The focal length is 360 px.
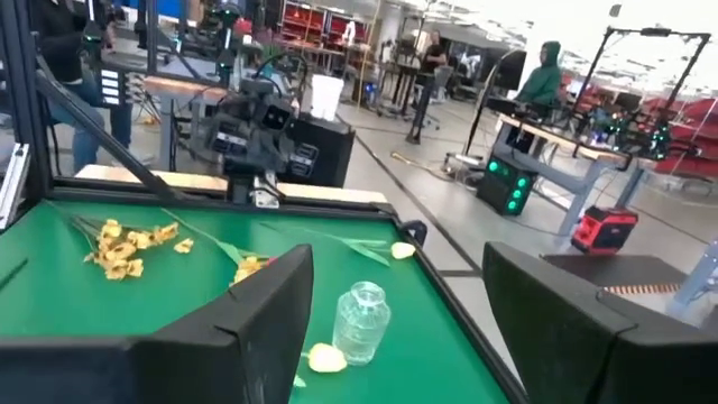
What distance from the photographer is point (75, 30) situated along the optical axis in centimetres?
202.8

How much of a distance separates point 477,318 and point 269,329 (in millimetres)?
2196

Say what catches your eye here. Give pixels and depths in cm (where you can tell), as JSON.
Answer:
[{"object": "person", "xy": [545, 67]}, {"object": "vase", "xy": [361, 324], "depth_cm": 46.7}]

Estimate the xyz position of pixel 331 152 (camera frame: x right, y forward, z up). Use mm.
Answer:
(-219, 3049, 421)

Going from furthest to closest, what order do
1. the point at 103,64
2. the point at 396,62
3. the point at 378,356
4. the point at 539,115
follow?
the point at 396,62 > the point at 539,115 > the point at 103,64 > the point at 378,356

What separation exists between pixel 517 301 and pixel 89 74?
100.75 inches

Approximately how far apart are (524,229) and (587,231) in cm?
51.4

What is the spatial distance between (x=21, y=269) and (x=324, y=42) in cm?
501.9

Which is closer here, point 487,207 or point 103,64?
point 103,64

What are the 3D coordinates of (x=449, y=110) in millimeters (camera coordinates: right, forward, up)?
(1398, 5570, 1405)

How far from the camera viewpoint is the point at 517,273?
85 mm

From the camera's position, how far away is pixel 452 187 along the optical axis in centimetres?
400.3

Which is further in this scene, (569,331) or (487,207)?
(487,207)

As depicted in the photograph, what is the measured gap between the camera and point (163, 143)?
203.0 centimetres

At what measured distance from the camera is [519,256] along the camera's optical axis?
95 millimetres

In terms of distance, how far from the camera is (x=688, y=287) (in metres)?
2.53

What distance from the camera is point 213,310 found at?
0.212 feet

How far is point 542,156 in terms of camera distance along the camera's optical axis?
12.201 ft
